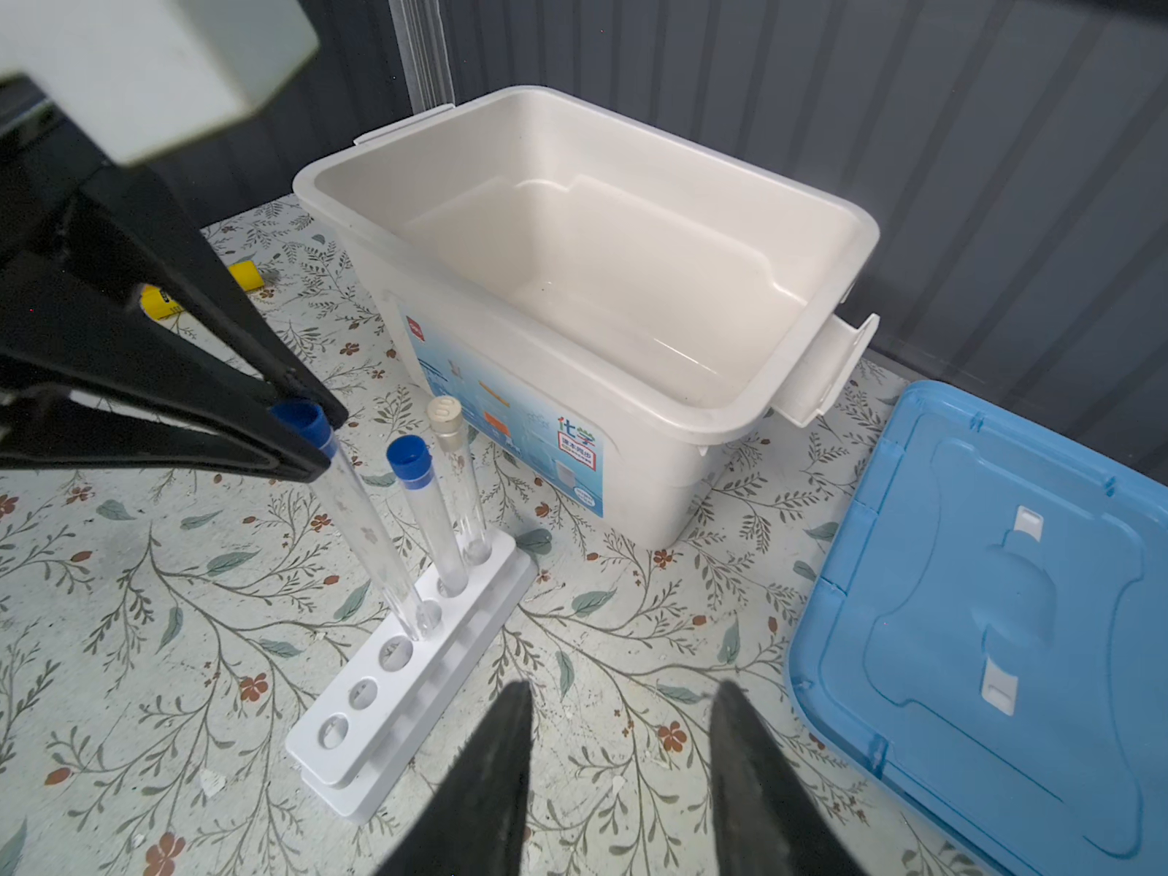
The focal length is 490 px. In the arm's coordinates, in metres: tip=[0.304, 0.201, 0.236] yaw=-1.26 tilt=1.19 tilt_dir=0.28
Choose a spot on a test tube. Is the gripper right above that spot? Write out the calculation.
Test tube: at (339, 490)
Spot straight below the gripper: (584, 824)
Gap right in the picture ~ -0.092 m
Gap up in the picture ~ 0.072 m
Picture right, in the arm's axes = (cos(yaw), sin(yaw)) = (cos(-1.26), sin(-1.26)) = (0.306, -0.952)
Picture up, in the arm's axes = (-sin(yaw), cos(yaw)) = (0.952, 0.306)
Move = gap right * picture right + gap up * picture up = -0.092 * (0.306, -0.952) + 0.072 * (0.952, 0.306) = (0.040, 0.110) m
Goal = tip + move = (0.304, 0.201) + (0.040, 0.110) = (0.344, 0.311) m
Distance to move = sqrt(0.040**2 + 0.110**2) = 0.117 m
Lined up (within 0.02 m)? 0.117 >= 0.02, so no
